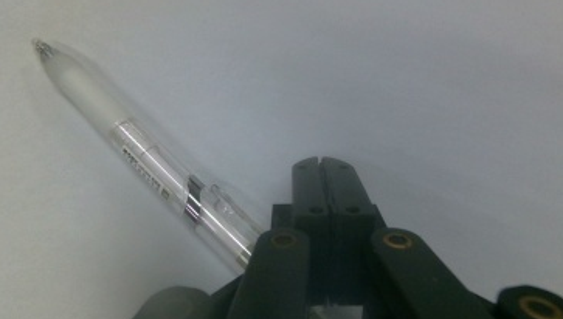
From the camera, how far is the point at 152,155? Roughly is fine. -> Approx. 12 centimeters.
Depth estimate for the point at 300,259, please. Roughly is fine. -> Approx. 6 centimeters.
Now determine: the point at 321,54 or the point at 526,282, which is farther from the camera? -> The point at 321,54.
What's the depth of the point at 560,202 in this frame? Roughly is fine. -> Approx. 11 centimeters.
